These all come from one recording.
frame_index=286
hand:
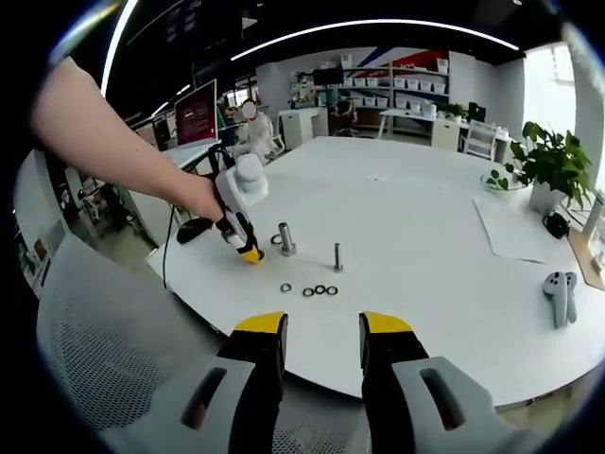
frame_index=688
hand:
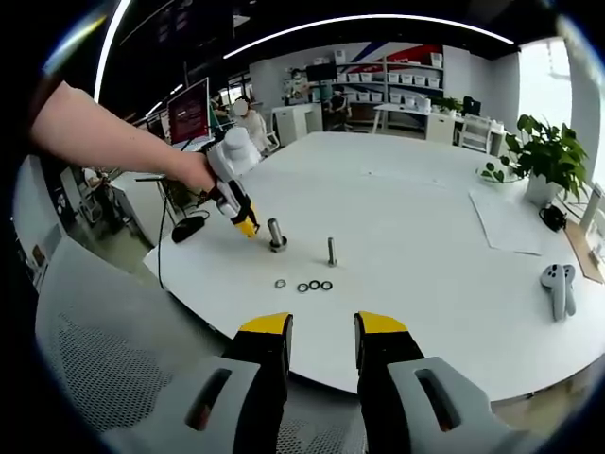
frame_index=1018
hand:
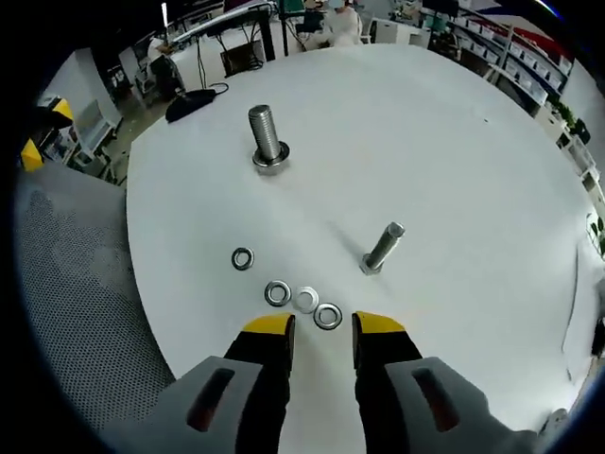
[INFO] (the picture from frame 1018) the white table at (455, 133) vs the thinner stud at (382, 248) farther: the white table
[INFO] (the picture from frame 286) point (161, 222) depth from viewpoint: 159.5 centimeters
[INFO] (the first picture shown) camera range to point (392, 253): 36.6 centimeters
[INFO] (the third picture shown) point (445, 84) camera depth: 30.4 centimeters
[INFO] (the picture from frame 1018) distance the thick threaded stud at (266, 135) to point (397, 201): 12.8 centimeters
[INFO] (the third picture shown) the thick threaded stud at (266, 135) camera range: 15.1 centimeters
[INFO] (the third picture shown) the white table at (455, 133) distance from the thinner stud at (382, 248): 24.9 centimeters
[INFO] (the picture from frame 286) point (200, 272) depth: 37.4 centimeters
